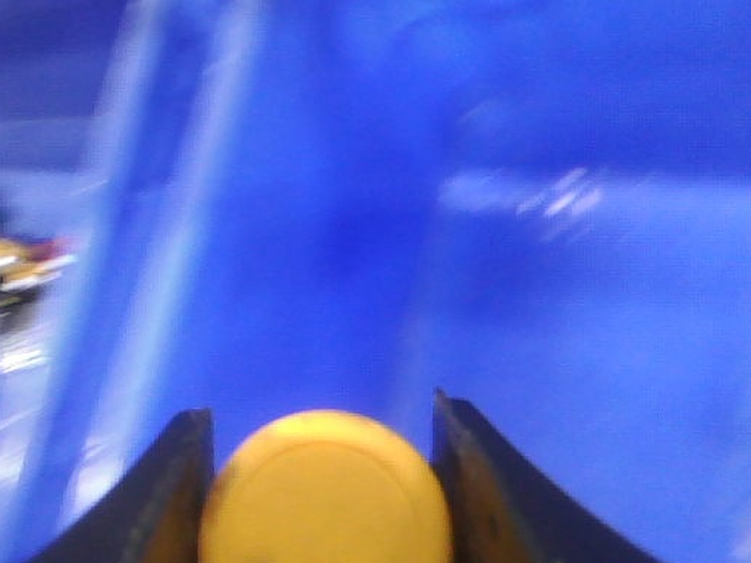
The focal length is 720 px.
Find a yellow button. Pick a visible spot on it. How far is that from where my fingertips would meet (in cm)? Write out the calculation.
Where the fingertips would meet: pixel (324, 460), depth ≈ 11.7 cm
Yellow button: pixel (324, 530), depth ≈ 9.2 cm
Ahead = object depth - fingertip depth = 9.2 - 11.7 = -2.5 cm
Right of the fingertips ≈ 0.0 cm
Down from the fingertips ≈ 0.2 cm
Distance = √(ahead² + right² + down²) = √((-2.5)² + 0.0² + 0.2²) = 2.5 cm
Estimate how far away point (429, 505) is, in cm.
9.5
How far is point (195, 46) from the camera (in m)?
0.291
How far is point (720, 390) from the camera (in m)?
0.267
